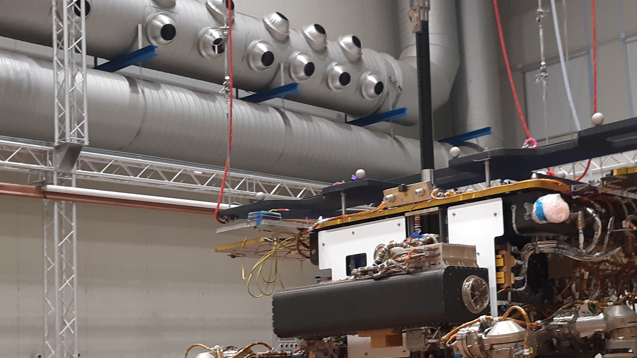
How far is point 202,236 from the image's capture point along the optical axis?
12.3 meters

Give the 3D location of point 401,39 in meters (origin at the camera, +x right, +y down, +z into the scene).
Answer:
(1.32, -2.21, 14.76)

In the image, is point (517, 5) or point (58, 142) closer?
point (58, 142)

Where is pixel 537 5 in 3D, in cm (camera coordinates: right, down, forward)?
(351, -281, 1477)

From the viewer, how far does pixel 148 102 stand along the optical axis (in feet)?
34.9

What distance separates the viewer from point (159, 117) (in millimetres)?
10687

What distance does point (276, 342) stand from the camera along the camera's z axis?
41.0 feet

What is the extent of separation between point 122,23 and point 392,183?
5.73m

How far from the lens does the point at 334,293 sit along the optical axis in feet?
14.7

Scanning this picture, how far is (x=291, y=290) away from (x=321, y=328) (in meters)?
0.34

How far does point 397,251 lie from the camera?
170 inches

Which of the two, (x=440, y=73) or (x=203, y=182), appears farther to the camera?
(x=440, y=73)

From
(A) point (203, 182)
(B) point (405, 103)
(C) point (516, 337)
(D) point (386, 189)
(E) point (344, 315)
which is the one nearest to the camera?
(C) point (516, 337)

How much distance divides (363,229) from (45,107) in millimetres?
5657

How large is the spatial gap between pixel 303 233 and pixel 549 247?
174 centimetres

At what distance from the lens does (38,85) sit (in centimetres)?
977

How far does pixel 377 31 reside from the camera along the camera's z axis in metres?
14.9

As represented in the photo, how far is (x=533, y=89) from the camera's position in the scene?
49.0 feet

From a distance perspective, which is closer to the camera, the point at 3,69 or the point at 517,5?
the point at 3,69

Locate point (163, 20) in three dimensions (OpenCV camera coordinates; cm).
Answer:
(-168, -175, 1064)

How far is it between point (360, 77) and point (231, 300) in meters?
3.40

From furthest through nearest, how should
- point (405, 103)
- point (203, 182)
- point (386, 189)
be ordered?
1. point (405, 103)
2. point (203, 182)
3. point (386, 189)

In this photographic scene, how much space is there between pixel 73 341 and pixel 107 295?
3.15ft
